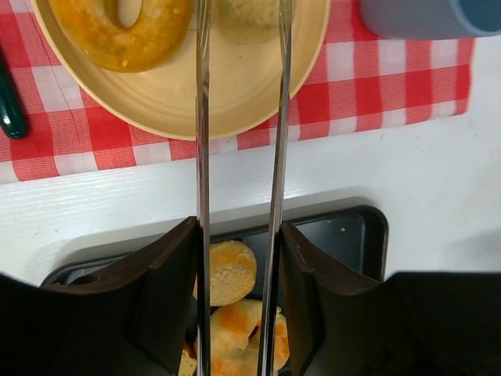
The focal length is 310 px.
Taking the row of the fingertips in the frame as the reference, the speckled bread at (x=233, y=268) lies below it.
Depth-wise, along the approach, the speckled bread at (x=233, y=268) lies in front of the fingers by 36 mm.
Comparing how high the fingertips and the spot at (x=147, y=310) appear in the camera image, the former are higher.
